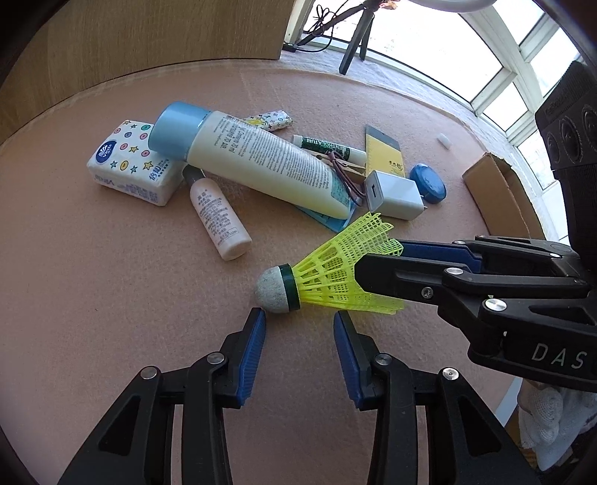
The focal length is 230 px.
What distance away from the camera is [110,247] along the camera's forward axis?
0.106 metres

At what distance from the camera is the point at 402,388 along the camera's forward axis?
6.0 centimetres

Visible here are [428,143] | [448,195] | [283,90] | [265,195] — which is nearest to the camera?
[265,195]

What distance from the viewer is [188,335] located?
0.107 m

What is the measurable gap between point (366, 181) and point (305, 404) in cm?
17.3

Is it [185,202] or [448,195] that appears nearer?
[185,202]

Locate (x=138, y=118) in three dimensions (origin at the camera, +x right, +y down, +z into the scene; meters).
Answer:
(-0.150, -0.127, 0.146)

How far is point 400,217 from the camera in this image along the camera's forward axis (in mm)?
184

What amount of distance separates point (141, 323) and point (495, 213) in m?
0.414

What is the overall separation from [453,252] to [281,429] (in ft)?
0.454

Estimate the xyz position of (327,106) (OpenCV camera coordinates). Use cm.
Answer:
(3.2, -17.3, 22.6)

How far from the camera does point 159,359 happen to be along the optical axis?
0.096 meters

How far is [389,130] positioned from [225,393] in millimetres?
311

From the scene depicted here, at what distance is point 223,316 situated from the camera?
11.6 centimetres

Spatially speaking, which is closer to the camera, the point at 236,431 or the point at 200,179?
the point at 236,431

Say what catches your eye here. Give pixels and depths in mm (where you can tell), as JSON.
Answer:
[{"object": "white lotion bottle", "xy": [261, 164], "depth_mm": 127}, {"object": "yellow notepad", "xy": [386, 157], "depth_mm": 216}, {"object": "blue disc", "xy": [428, 184], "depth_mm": 209}, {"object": "pink felt table", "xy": [93, 280]}, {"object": "tissue pack", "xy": [131, 160], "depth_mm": 110}, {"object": "cardboard box", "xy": [500, 202]}]

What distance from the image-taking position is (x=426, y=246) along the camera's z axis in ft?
0.399

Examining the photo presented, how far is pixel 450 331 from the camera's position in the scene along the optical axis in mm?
160
